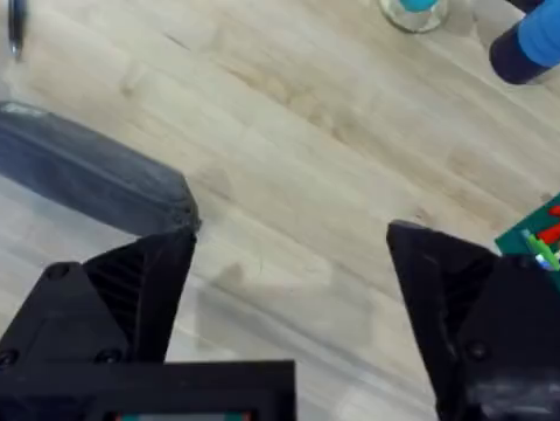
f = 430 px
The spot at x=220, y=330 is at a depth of 18.5 inches.
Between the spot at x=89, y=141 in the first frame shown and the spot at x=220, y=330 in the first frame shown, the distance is 9.3 inches.
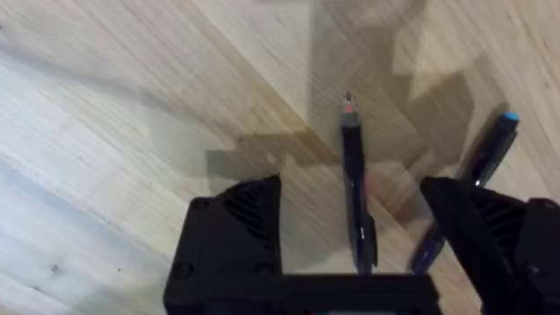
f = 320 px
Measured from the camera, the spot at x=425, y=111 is 7.5 inches away.
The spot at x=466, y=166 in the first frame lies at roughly 21.6 inches from the camera.
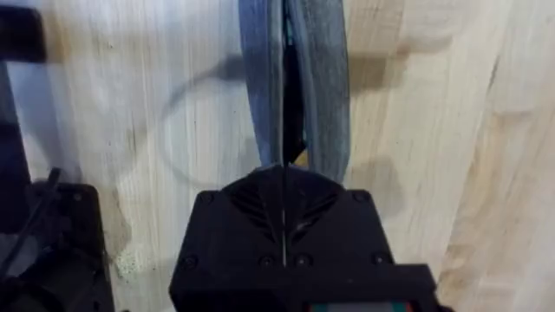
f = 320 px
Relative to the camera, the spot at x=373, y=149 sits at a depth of 12.3 inches.
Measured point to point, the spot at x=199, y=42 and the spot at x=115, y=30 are 2.9 inches apart.
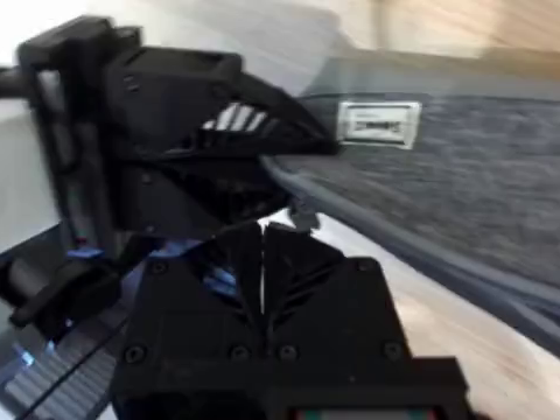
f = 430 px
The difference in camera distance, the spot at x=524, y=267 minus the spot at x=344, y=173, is -1.7 inches.
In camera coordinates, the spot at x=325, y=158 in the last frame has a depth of 7.8 inches.
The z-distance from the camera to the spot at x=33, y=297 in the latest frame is 12.5 inches.
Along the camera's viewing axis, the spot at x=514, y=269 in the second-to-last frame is 13.9 inches out.
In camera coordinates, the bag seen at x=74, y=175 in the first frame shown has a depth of 15.3 inches.
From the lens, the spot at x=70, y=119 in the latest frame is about 6.4 inches away.
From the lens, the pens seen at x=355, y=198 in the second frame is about 8.2 inches away.
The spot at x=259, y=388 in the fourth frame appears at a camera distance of 3.8 inches.
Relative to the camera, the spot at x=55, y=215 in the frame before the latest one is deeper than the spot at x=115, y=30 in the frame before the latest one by 1.8 inches.
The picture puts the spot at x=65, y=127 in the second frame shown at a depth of 7.0 inches.
